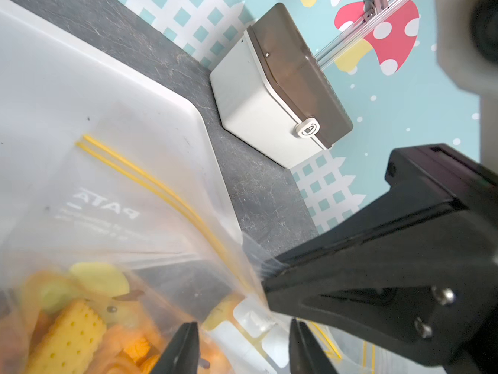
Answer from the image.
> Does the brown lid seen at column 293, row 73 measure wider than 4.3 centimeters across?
Yes.
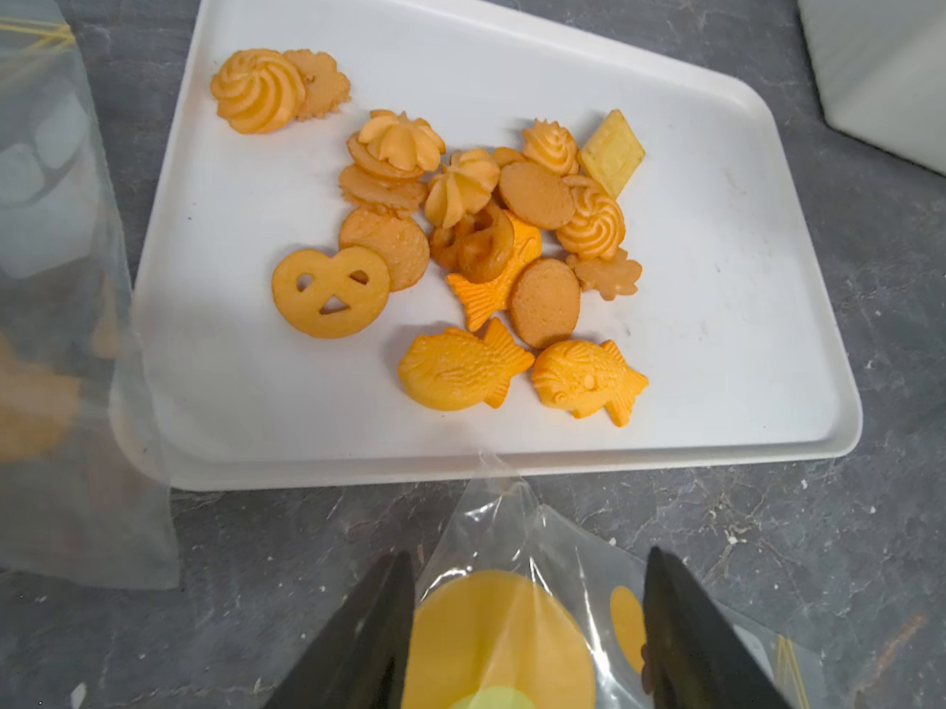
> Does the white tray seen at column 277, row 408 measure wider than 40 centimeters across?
No.
